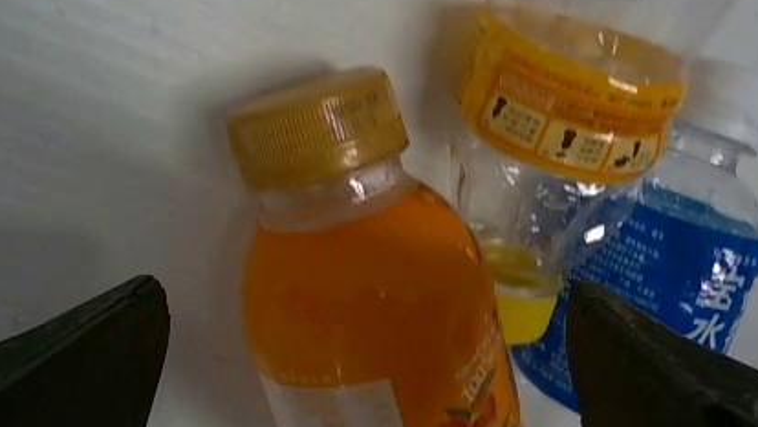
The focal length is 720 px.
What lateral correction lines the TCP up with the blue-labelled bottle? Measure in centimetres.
right by 9.1 cm
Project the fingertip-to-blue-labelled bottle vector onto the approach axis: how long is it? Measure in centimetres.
approximately 3.9 cm
